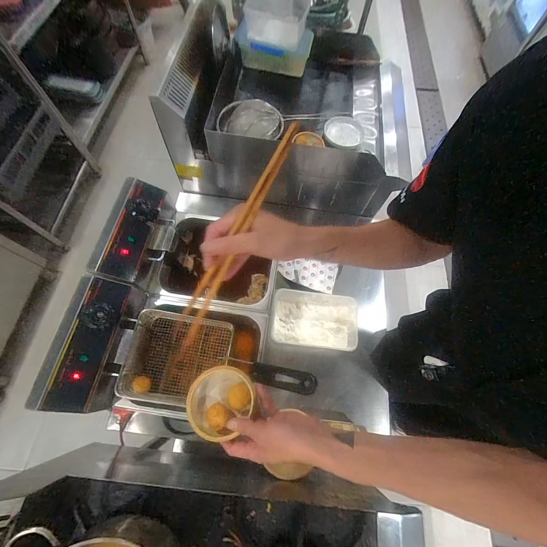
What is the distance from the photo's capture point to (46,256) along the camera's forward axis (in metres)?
1.40

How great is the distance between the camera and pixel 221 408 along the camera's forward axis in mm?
406

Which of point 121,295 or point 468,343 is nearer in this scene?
point 468,343

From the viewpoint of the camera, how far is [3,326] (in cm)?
118.9

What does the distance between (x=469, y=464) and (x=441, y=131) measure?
8.032 ft

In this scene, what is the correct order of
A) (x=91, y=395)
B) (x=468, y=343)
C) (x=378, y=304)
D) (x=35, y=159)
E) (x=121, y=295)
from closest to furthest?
1. (x=468, y=343)
2. (x=91, y=395)
3. (x=121, y=295)
4. (x=378, y=304)
5. (x=35, y=159)

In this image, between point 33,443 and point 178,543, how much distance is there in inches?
46.66

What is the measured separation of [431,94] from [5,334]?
10.599 feet

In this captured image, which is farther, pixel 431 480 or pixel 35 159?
pixel 35 159

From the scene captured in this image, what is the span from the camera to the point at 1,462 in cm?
109.7

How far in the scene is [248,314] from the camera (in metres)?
0.67

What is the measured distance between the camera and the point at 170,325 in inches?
25.16

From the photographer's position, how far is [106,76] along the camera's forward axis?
1.90 m

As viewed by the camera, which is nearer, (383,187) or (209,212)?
(383,187)

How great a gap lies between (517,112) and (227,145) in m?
0.67

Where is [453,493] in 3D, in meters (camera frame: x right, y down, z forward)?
(0.197, 0.240, 0.285)

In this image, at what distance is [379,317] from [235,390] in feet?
3.56

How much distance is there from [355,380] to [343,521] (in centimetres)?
33.8

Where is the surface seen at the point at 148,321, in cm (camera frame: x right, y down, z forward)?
(-28.9, 11.2, 60.3)

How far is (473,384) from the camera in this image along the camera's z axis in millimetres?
446

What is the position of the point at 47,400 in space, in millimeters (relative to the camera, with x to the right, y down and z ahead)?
(-423, 238, 489)

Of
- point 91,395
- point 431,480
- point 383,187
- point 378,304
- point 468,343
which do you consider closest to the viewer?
point 431,480

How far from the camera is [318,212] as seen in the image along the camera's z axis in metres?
0.99
